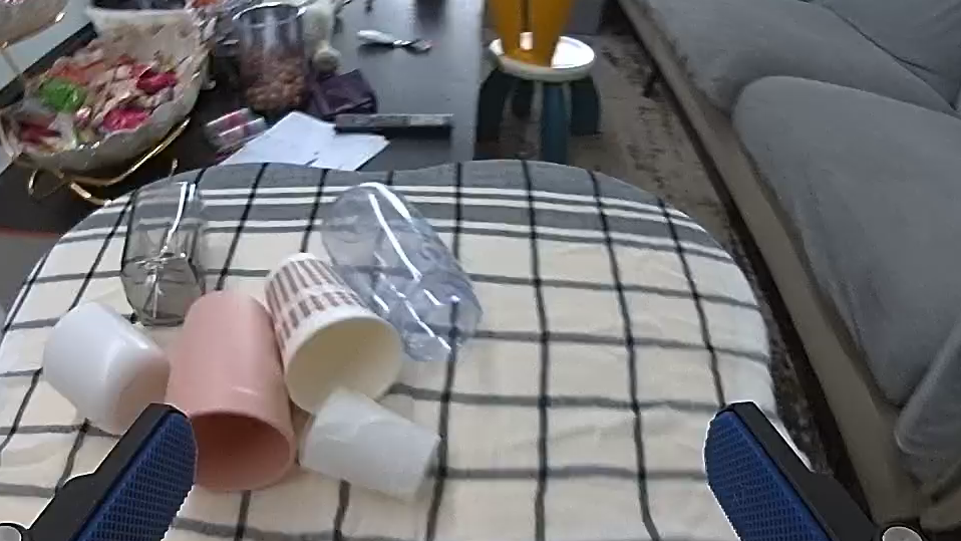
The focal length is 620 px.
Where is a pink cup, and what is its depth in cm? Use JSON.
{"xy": [231, 391], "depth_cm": 28.8}
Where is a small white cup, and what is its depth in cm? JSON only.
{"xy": [366, 447], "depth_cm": 29.9}
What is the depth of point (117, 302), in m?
0.424
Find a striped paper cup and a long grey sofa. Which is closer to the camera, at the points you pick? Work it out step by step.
Striped paper cup: pixel (336, 331), depth ≈ 33.1 cm
Long grey sofa: pixel (893, 65), depth ≈ 115.8 cm
Depths: 33.1 < 115.8
Closer to the camera: striped paper cup
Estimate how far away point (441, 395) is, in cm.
37.4
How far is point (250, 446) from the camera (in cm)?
31.9
